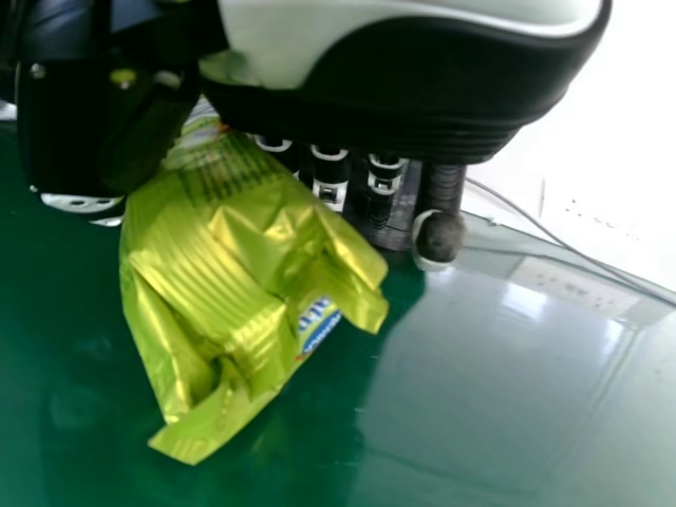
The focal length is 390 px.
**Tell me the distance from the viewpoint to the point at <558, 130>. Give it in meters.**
Close to 0.568 m.

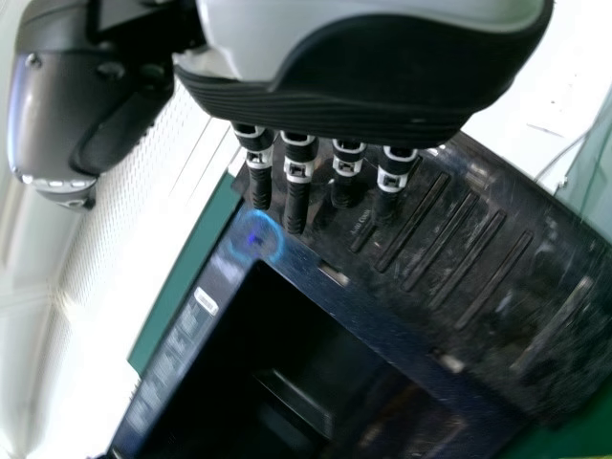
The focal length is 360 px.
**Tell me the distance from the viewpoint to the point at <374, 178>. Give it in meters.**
Close to 0.195 m.

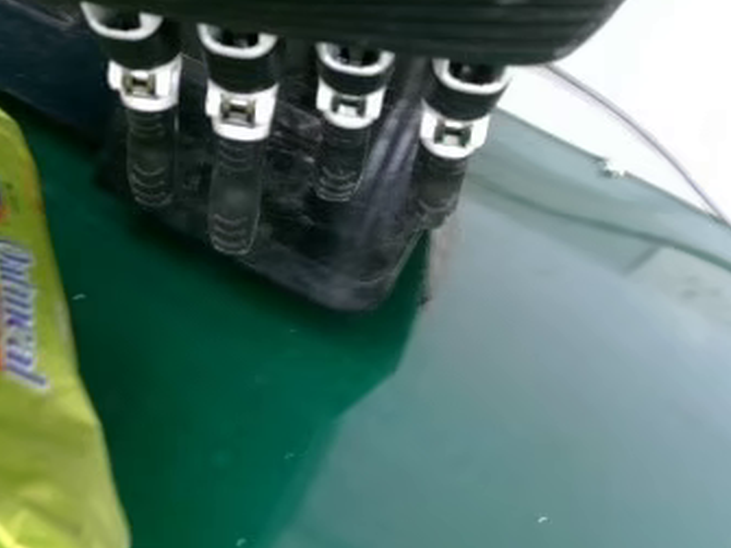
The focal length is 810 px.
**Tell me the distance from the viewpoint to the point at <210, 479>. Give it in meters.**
Close to 0.196 m.

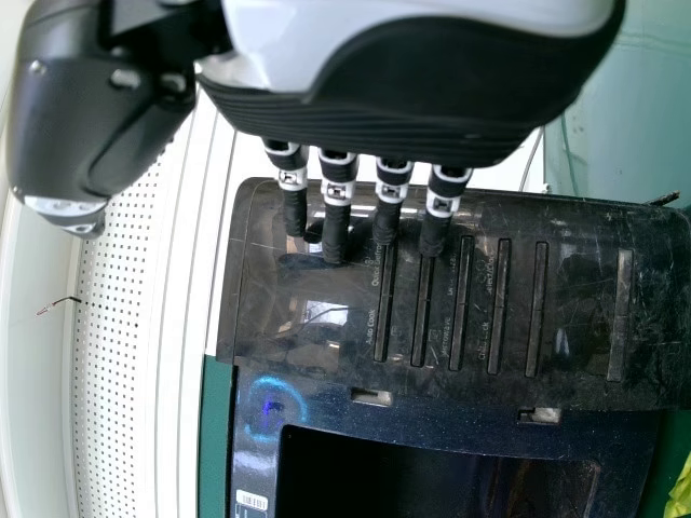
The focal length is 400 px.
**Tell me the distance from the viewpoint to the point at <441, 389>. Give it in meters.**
Close to 0.182 m.

